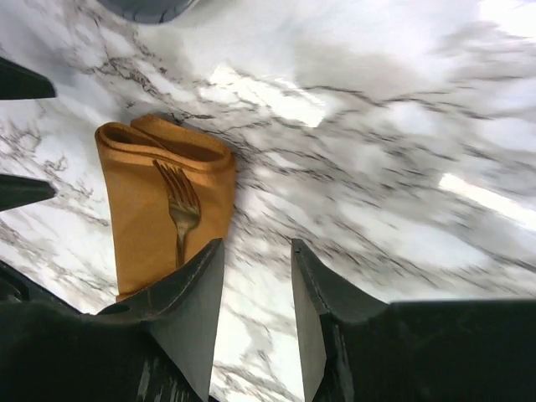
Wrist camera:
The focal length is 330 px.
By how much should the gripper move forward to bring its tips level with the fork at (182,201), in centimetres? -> 4.9
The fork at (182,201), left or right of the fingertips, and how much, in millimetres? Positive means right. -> -47
